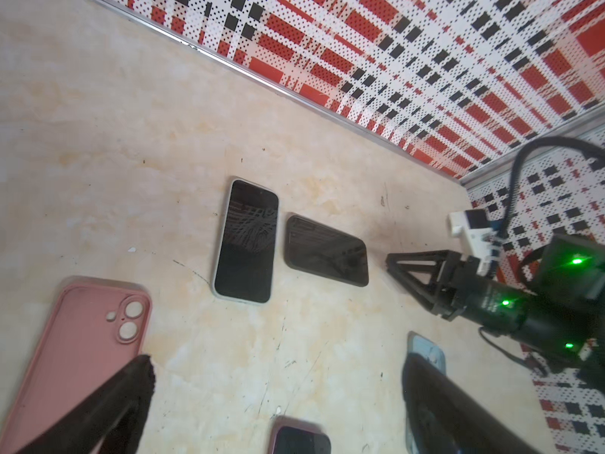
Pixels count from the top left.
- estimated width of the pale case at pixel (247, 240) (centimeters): 7.1
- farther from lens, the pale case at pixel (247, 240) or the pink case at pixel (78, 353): pale case
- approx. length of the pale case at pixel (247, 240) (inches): 5.7
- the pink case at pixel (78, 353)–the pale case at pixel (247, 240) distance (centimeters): 18.7
